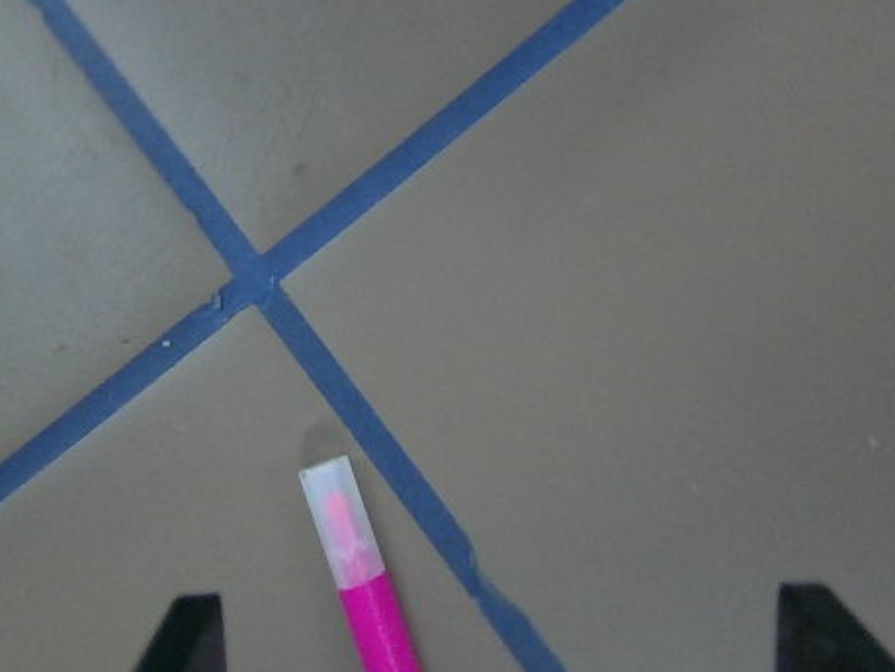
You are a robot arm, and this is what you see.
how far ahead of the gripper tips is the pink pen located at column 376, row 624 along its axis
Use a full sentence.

The approach depth from the fingertips to the pink pen located at column 376, row 624 is about 9.5 centimetres.

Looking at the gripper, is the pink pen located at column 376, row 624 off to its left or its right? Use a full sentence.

The pink pen located at column 376, row 624 is positioned to the gripper's left.

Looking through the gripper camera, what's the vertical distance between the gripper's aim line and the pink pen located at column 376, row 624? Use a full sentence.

In the tool frame, the up-or-down offset from the tool line to the pink pen located at column 376, row 624 is 5.1 centimetres down.

